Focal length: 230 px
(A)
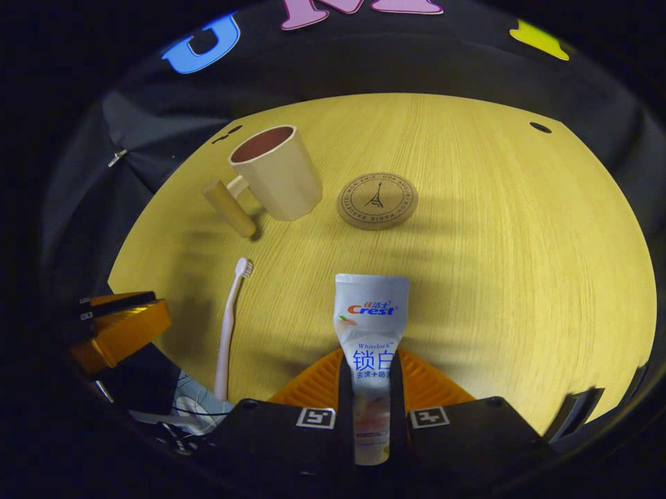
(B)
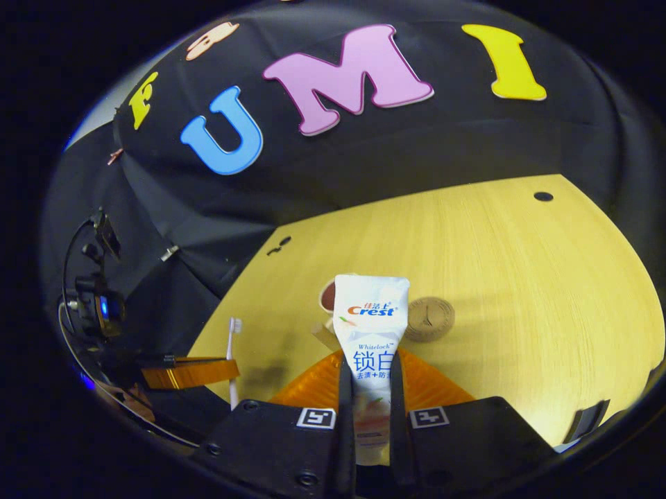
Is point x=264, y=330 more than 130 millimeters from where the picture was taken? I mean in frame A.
Yes

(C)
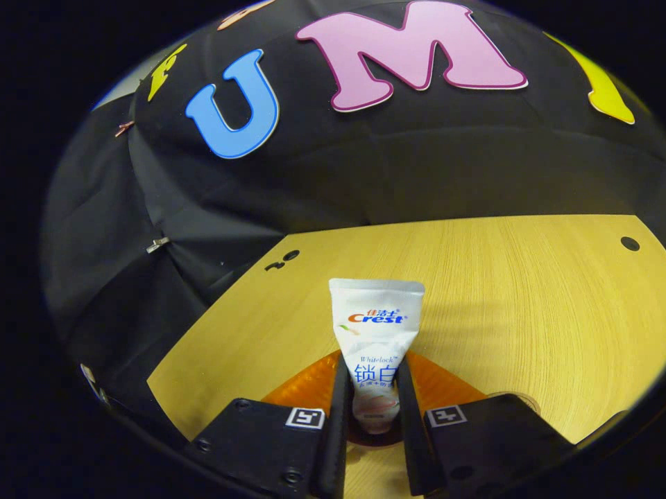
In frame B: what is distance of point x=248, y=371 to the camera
401 millimeters

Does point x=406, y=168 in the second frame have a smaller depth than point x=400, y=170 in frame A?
No

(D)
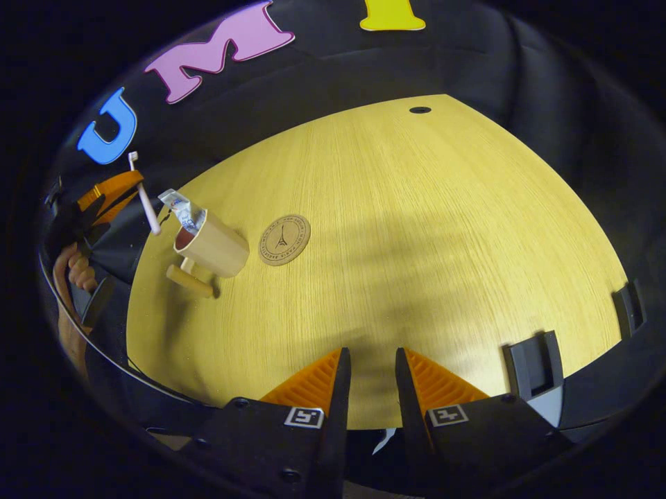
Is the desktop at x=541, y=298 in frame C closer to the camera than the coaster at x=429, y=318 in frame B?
Yes

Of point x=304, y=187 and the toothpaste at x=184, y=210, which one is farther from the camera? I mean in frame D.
Point x=304, y=187

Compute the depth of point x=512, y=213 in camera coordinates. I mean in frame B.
375 millimeters

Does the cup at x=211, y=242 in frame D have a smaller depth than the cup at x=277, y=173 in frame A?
No

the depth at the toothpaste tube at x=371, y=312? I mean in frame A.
133 millimeters

